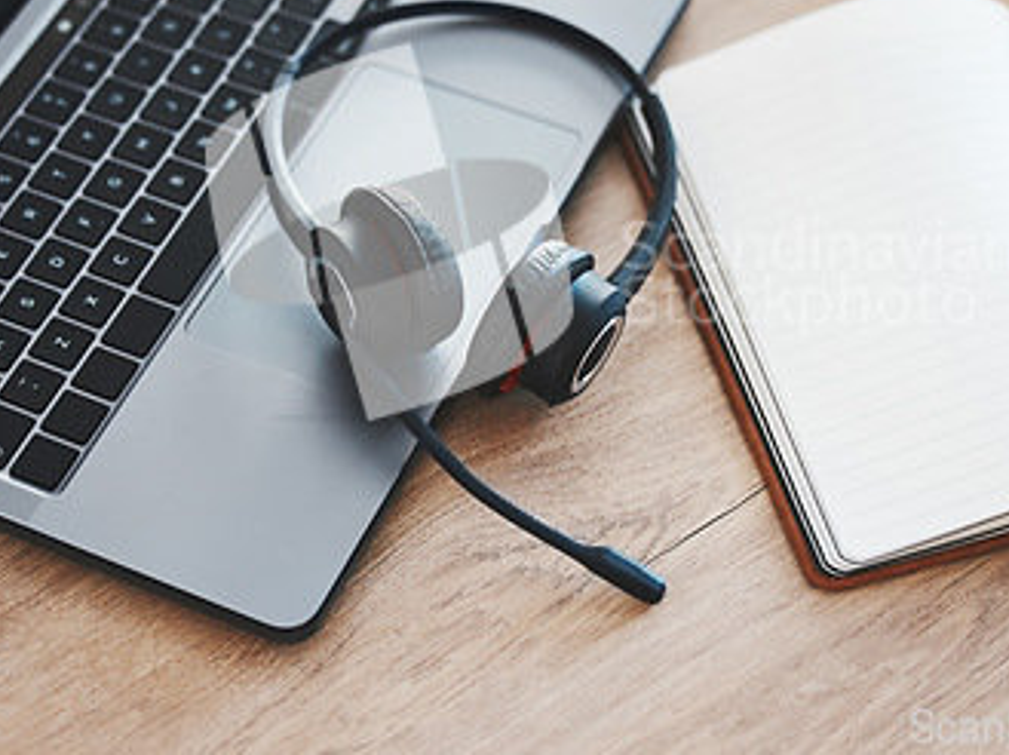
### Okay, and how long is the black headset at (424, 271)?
about 21.2 cm

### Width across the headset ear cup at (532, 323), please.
about 5.2 cm

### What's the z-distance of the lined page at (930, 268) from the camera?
about 67.3 cm

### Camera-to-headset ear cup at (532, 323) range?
about 62.7 cm

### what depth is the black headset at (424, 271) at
about 61.0 cm

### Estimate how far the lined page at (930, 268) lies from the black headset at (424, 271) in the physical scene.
about 18.4 cm

